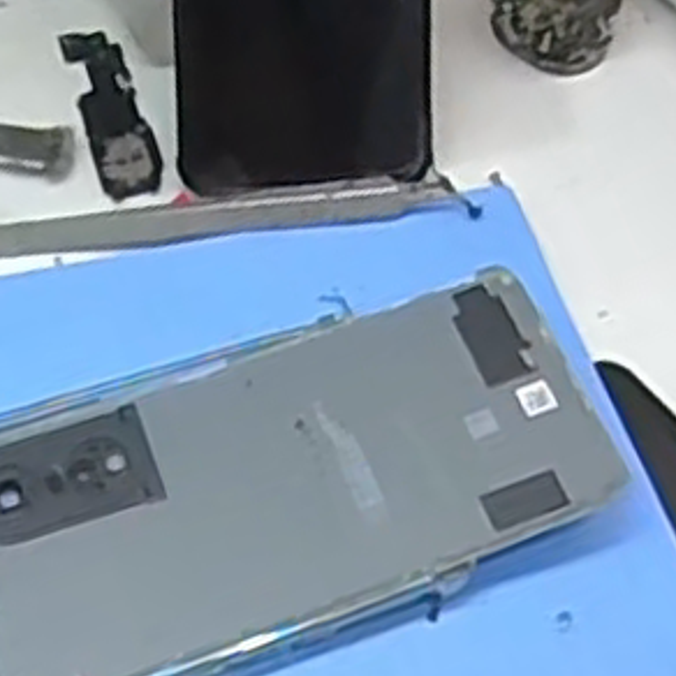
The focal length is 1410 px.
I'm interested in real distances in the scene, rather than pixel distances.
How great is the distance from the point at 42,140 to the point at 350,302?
10.9 centimetres

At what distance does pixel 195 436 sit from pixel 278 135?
10.5 centimetres

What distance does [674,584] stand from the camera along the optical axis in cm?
36.8

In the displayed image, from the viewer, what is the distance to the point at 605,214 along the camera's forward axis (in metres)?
0.450

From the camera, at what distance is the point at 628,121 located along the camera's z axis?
0.468 meters

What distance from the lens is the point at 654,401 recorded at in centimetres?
40.9

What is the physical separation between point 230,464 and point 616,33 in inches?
8.76

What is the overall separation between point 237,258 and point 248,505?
0.271 feet

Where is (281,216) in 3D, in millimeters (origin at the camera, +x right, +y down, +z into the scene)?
(-17, -36, 417)

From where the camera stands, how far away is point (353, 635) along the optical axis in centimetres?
35.1

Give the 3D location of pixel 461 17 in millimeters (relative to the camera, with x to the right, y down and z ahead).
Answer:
(43, -112, 488)

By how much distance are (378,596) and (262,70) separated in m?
0.161

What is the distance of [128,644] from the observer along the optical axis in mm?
340

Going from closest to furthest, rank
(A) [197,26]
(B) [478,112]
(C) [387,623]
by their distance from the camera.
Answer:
(C) [387,623]
(A) [197,26]
(B) [478,112]

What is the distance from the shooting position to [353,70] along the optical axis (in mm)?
423

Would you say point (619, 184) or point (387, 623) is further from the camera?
point (619, 184)

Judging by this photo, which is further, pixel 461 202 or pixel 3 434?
pixel 461 202

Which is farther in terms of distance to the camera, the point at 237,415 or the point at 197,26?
the point at 197,26

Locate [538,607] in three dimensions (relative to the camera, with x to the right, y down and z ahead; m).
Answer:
(0.049, 0.066, 0.362)

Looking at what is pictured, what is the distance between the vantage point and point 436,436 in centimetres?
36.8

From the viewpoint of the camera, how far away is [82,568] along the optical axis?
349mm

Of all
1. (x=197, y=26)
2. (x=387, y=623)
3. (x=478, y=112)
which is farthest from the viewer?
(x=478, y=112)

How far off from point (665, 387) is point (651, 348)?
1.3 cm
